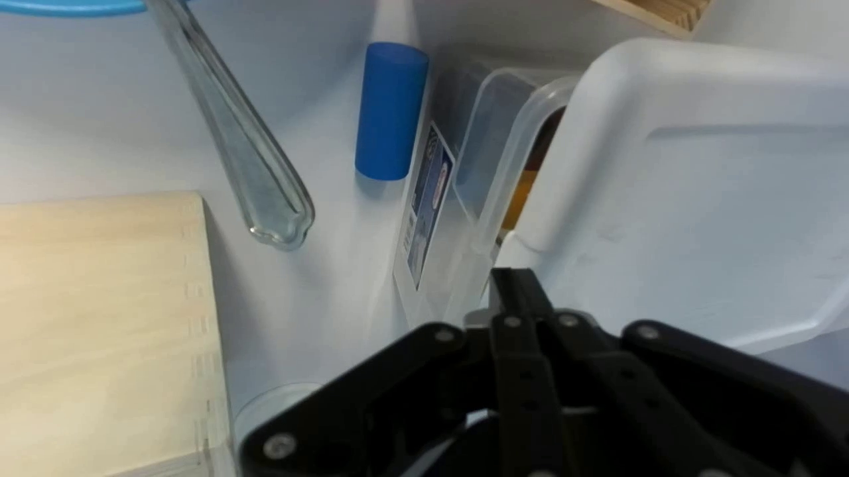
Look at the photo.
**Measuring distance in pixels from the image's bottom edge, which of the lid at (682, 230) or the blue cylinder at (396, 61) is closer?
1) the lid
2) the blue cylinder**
1) the lid

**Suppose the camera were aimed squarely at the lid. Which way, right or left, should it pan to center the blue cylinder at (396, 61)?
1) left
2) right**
1) left

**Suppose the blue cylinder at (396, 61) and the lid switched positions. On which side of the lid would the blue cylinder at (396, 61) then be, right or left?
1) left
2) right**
2) right

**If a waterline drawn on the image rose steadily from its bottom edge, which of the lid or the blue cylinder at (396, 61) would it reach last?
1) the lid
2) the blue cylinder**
2) the blue cylinder

